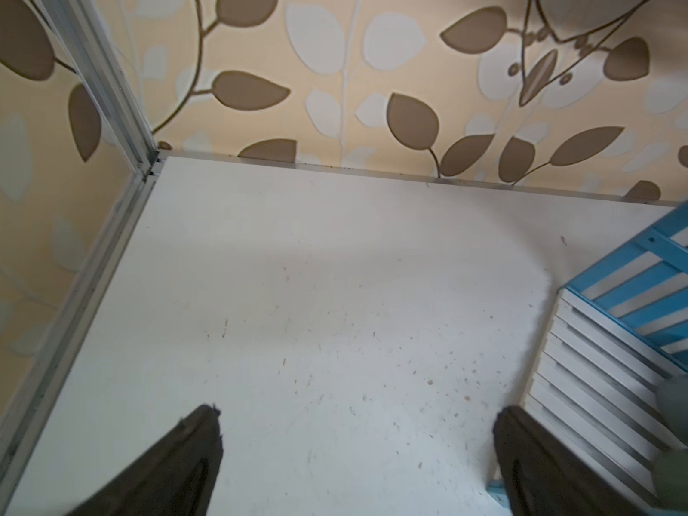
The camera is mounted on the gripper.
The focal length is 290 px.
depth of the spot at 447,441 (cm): 29.6
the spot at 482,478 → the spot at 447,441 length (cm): 4.3
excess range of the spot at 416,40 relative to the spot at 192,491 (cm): 28.7
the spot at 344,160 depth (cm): 51.4
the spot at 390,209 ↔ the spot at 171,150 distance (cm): 37.4
